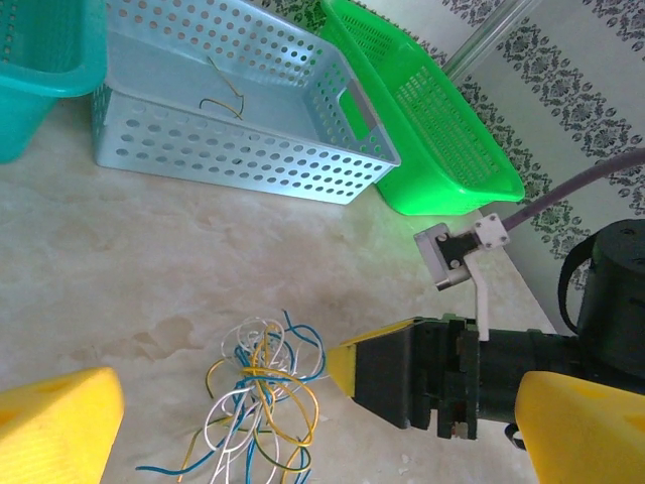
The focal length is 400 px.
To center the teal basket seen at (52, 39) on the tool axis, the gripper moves 19cm left and 8cm up.
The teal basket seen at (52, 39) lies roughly 31cm from the fingertips.
